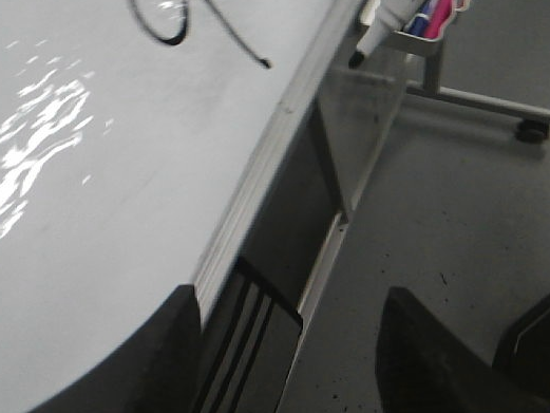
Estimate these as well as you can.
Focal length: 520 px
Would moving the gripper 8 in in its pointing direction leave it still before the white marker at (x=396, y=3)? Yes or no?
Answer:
No
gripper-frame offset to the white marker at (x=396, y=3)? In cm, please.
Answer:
Right 4.3 cm; up 6.3 cm; forward 11.4 cm
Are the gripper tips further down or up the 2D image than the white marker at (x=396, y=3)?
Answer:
Down
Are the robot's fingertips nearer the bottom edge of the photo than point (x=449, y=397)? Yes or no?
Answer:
No
